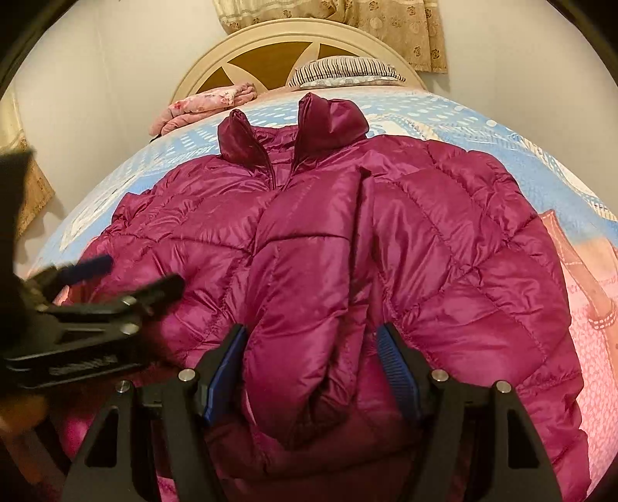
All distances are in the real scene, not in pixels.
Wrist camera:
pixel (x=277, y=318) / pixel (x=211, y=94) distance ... 127.3 cm
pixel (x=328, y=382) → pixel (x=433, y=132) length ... 40.5 cm
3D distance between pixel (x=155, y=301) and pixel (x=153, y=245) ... 8.1 cm
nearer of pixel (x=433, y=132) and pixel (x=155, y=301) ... pixel (x=155, y=301)
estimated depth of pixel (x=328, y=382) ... 8.6 cm
